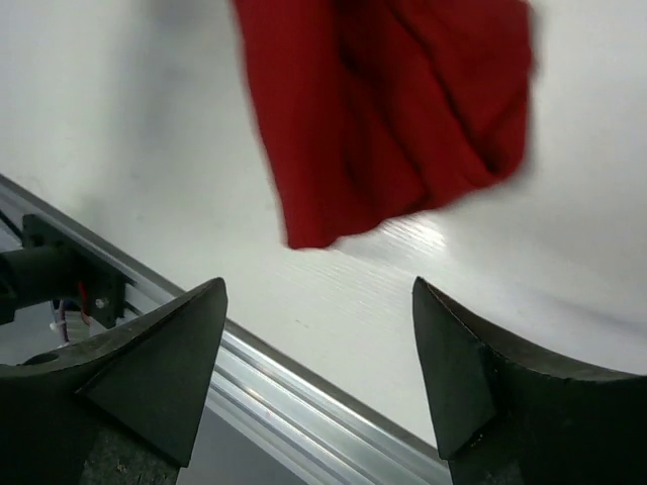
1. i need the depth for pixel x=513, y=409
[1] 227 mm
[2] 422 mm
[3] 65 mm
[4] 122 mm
3
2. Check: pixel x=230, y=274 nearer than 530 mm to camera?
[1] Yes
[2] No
1
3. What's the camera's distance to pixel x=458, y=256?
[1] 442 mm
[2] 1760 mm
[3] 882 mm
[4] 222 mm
4
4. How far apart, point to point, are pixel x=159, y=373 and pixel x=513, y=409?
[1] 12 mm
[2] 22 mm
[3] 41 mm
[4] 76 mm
4
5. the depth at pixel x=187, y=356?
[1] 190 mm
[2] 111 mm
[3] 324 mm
2
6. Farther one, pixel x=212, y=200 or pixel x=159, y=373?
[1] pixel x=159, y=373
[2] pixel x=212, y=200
2
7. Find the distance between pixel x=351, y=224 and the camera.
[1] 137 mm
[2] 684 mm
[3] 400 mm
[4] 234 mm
4
